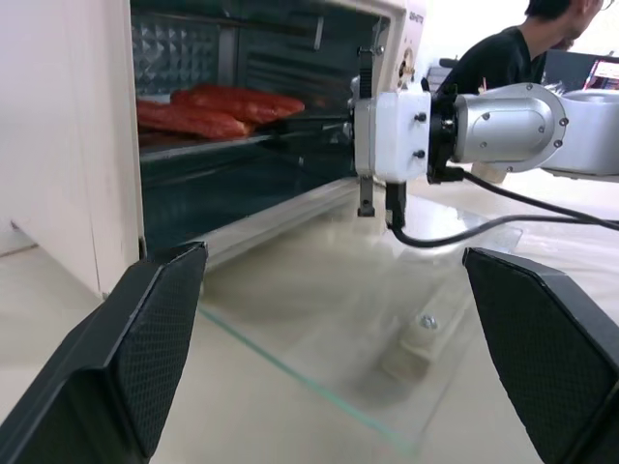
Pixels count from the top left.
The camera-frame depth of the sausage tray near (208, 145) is 30.9 cm.
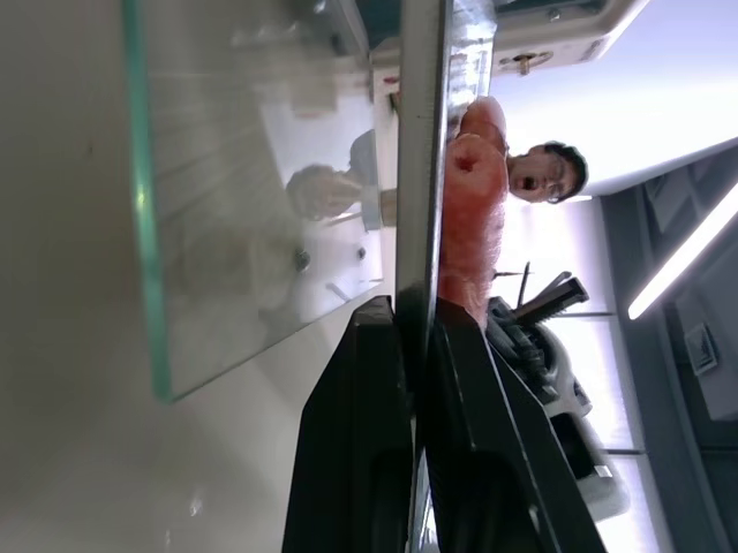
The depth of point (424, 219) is 7.0 cm.
